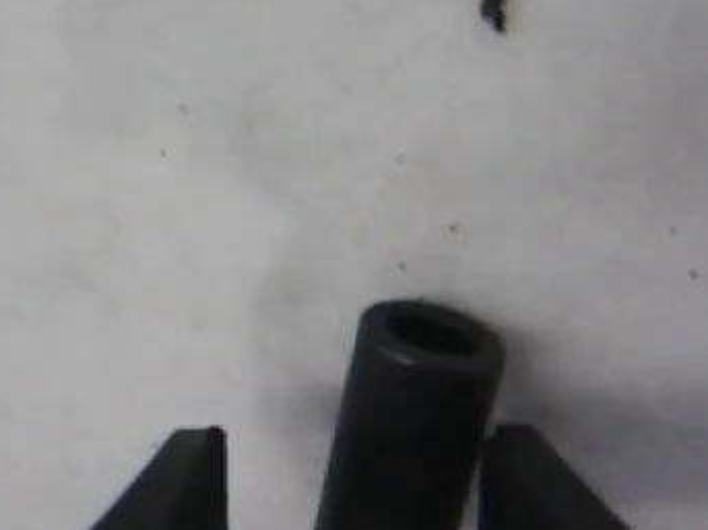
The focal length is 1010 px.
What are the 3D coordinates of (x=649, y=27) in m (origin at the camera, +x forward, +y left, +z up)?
(0.111, -0.033, 0.026)

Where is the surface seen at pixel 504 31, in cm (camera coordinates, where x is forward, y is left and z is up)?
(11.6, -1.7, 2.7)

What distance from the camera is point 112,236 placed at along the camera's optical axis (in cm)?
13.7

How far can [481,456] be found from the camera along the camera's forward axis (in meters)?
0.115

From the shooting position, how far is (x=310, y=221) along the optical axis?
129mm

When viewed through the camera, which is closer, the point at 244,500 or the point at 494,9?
the point at 494,9

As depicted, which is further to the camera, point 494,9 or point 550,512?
point 494,9

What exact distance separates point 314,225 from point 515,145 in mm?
28

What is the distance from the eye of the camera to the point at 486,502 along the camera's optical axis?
0.108m

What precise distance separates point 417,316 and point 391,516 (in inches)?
0.93

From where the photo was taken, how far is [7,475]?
154 mm

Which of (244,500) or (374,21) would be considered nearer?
(374,21)

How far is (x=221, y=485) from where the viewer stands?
0.346 ft

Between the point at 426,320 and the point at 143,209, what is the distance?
0.041 m

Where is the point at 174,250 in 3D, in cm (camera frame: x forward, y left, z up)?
(13.6, 2.4, 0.2)

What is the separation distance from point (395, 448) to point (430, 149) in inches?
1.40

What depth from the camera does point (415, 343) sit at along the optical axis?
0.400ft

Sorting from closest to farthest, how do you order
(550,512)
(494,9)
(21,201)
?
(550,512)
(494,9)
(21,201)

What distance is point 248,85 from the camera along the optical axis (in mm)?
126

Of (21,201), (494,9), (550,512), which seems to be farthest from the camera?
(21,201)

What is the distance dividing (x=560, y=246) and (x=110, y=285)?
0.062 meters

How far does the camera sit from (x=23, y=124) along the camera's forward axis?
0.137m

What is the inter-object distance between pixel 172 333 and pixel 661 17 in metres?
0.075
